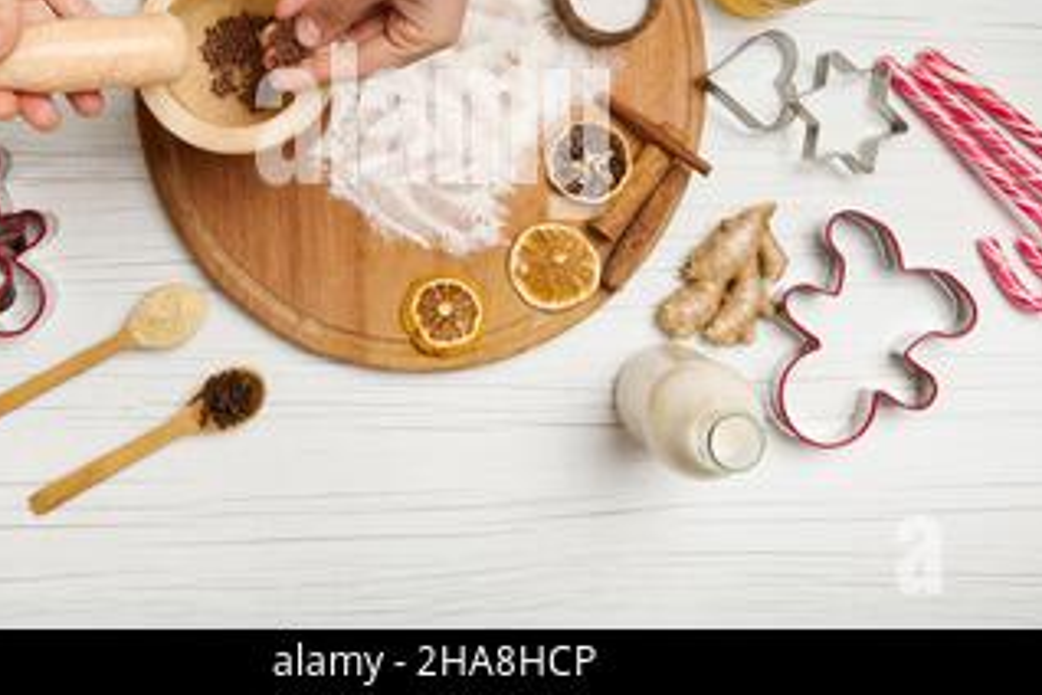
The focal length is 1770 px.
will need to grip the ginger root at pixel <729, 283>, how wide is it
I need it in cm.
I'd put it at 5.0 centimetres.
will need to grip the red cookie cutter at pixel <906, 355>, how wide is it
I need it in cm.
I'd put it at 9.0 centimetres.
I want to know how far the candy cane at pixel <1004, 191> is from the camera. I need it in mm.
Somewhere near 944 millimetres.
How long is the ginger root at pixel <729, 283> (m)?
around 0.081 metres
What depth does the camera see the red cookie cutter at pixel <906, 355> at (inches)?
Its depth is about 36.7 inches.
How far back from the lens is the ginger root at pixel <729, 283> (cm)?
The ginger root at pixel <729, 283> sits about 92.6 centimetres away.
